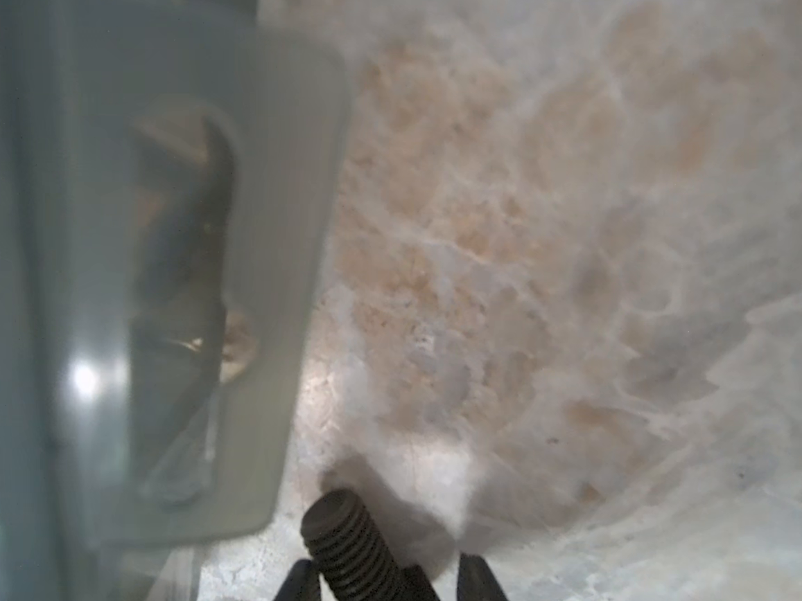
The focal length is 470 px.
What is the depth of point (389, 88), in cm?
6.6
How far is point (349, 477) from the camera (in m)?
0.097
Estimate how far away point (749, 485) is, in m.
0.085
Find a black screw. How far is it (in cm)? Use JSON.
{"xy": [344, 539], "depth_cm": 8.9}
